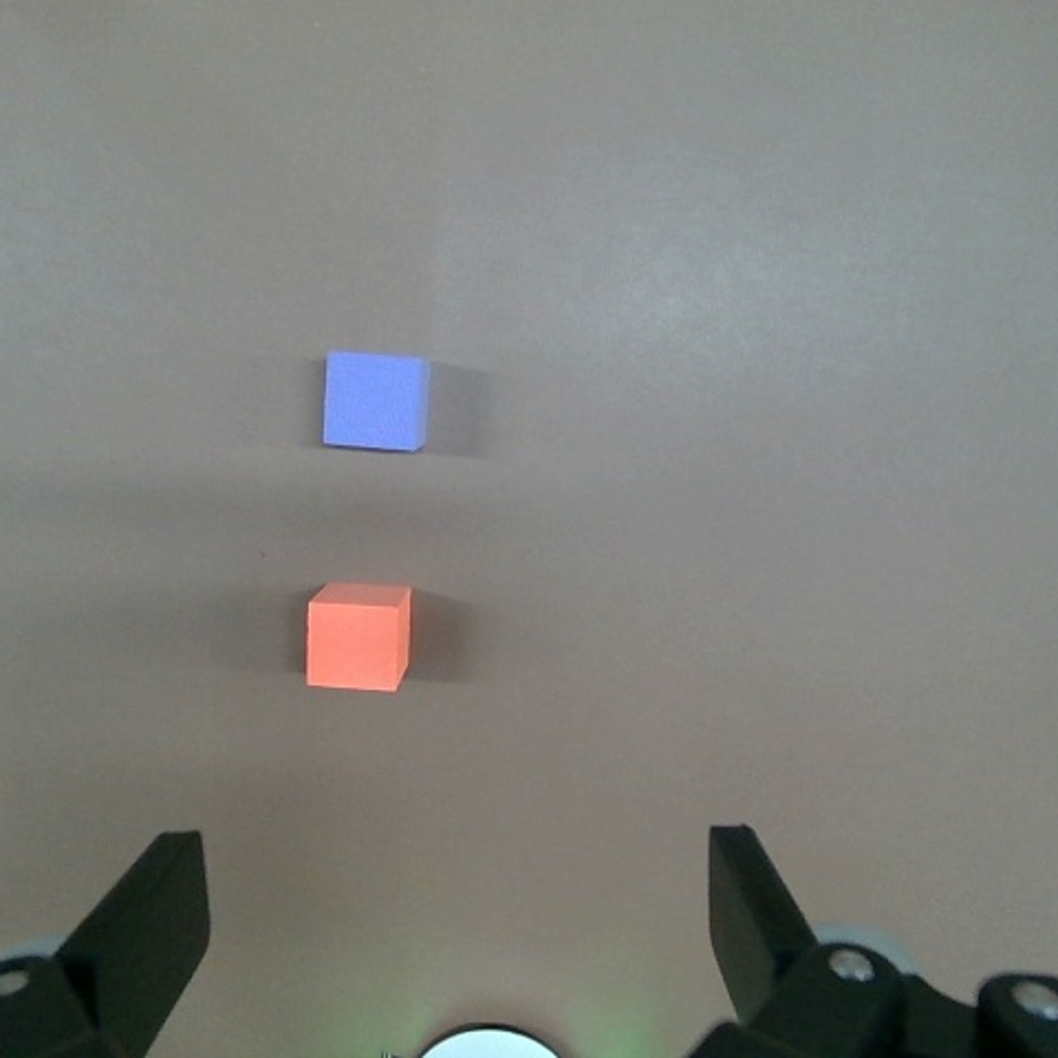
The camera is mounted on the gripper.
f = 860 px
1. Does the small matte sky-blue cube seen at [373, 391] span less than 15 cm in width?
yes
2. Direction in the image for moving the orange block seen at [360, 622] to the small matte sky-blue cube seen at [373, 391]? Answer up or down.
up
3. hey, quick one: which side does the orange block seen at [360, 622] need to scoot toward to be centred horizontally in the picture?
right
